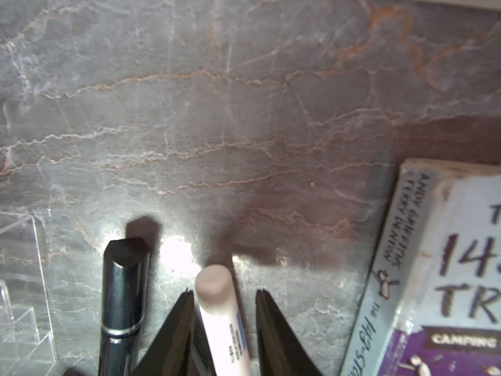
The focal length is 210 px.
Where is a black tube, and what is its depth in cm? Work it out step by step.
Pixel: (126, 252)
Endpoints: (102, 306), (144, 308)
Apparent size = sqrt((144 - 102)^2 + (308 - 306)^2) = 42 px
True size: about 1.9 cm
Distance = focal length * true size / apparent size = 210 * 1.9 / 42 = 9.5 cm
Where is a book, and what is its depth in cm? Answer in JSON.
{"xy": [441, 323], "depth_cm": 8.8}
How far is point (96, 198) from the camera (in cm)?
10.6
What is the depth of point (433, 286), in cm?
8.5
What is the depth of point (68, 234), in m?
0.112
